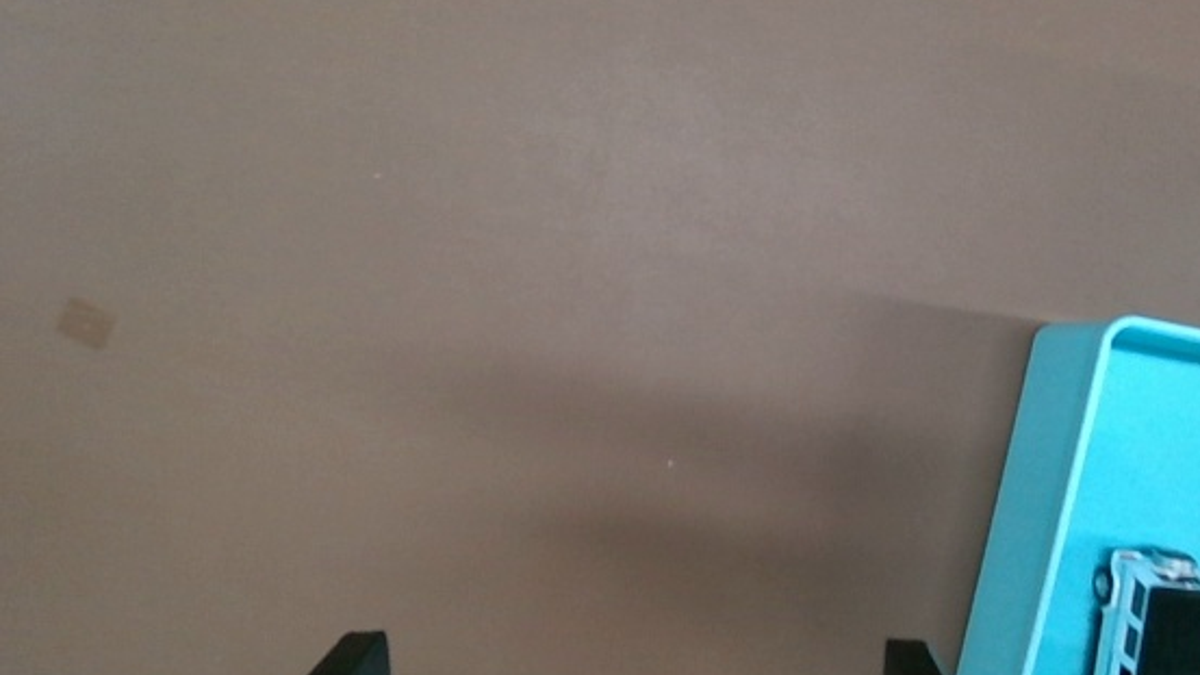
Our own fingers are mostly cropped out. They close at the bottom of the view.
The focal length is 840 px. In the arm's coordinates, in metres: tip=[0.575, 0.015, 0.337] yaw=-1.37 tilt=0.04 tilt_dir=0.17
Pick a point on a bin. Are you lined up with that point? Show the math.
Bin: pixel (1042, 548)
Where the gripper would land: (675, 414)
Gap right in the image ≈ 0.187 m
Gap up in the image ≈ -0.060 m
Image right, in the arm's axes = (cos(yaw), sin(yaw)) = (cos(-1.37), sin(-1.37)) = (0.199, -0.980)
Image up, in the arm's axes = (-sin(yaw), cos(yaw)) = (0.980, 0.199)
Move = gap right × image right + gap up × image up = 0.187 × (0.199, -0.980) + (-0.060) × (0.980, 0.199) = (-0.022, -0.195) m
Goal = tip + move = (0.575, 0.015) + (-0.022, -0.195) = (0.553, -0.180) m
Length of the move = √((-0.022)² + (-0.195)²) = 0.196 m
Lined up (within 0.02 m)? 0.196 ≥ 0.02, so no
